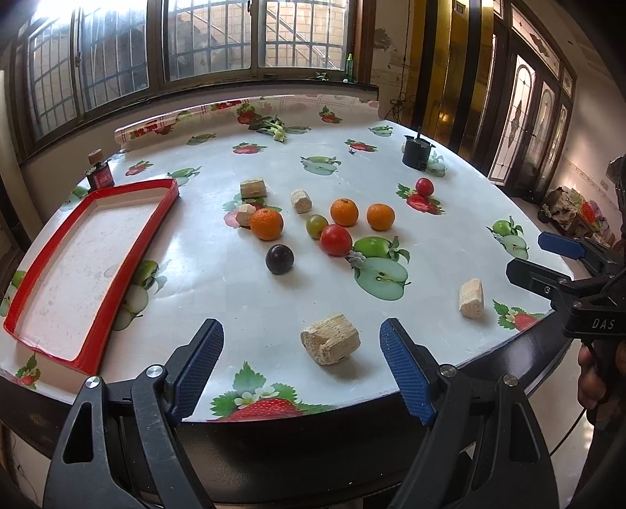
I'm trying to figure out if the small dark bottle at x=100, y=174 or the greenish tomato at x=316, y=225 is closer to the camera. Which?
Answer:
the greenish tomato
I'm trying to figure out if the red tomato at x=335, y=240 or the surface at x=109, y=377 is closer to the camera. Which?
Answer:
the surface at x=109, y=377
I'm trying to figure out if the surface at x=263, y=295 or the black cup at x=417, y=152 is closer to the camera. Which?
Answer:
the surface at x=263, y=295
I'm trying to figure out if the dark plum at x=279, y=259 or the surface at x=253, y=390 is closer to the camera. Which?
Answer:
the surface at x=253, y=390
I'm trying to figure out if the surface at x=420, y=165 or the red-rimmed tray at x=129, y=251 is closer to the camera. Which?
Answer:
the red-rimmed tray at x=129, y=251
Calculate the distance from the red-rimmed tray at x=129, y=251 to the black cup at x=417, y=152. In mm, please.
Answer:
approximately 521 millimeters
